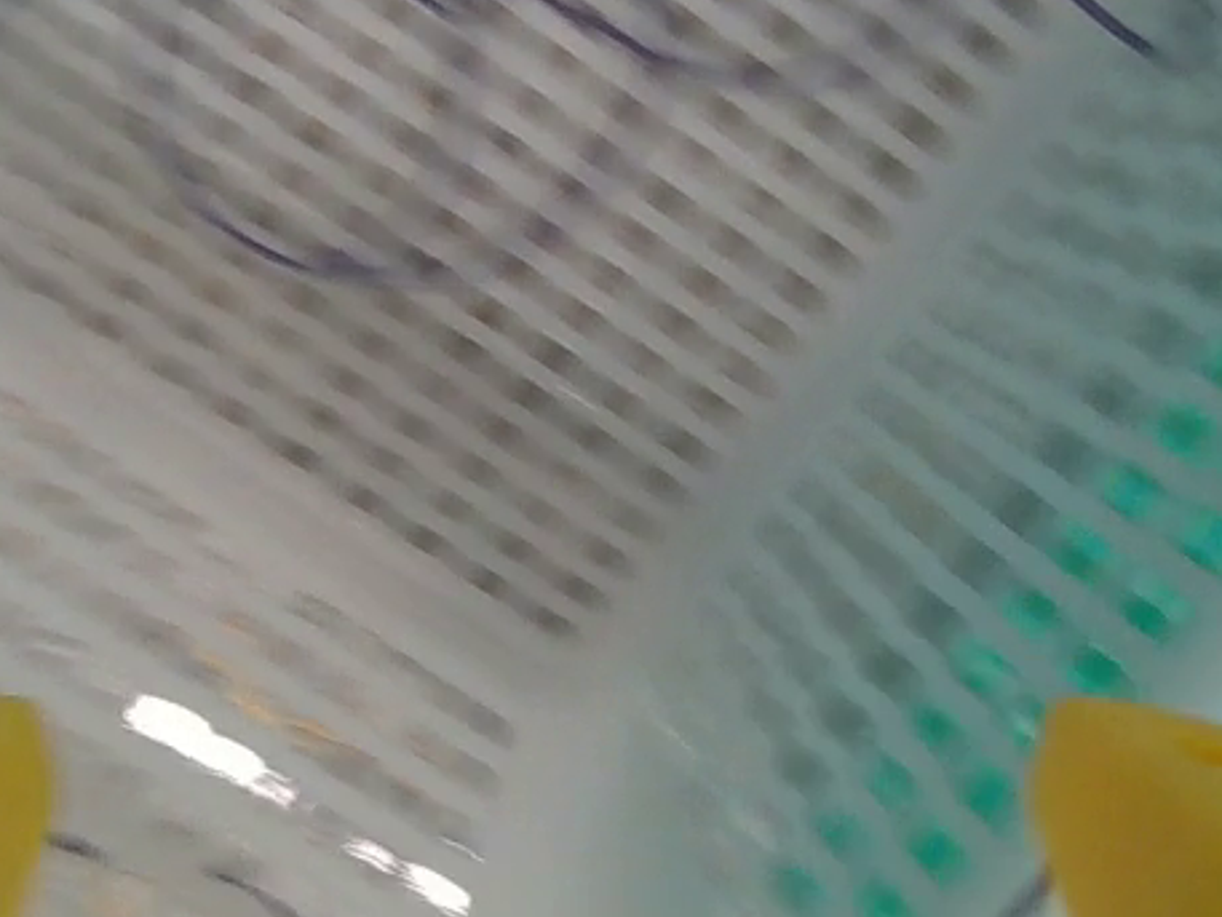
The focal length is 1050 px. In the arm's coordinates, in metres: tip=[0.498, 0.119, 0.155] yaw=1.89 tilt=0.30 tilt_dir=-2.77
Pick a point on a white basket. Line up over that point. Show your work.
White basket: pixel (584, 621)
Where the gripper would land: (549, 447)
Offset right in the picture ≈ 0.007 m
Offset up in the picture ≈ -0.038 m
Picture right, in the arm's axes = (cos(yaw), sin(yaw)) = (cos(1.89), sin(1.89)) = (-0.314, 0.949)
Picture up, in the arm's axes = (-sin(yaw), cos(yaw)) = (-0.949, -0.314)
Move = offset right · picture right + offset up · picture up = 0.007 · (-0.314, 0.949) + (-0.038) · (-0.949, -0.314) = (0.034, 0.019) m
Target = tip + move = (0.498, 0.119) + (0.034, 0.019) = (0.532, 0.138) m
Distance to move = √(0.034² + 0.019²) = 0.039 m
Lined up before the move (within 0.02 m)? 0.039 ≥ 0.02, so no
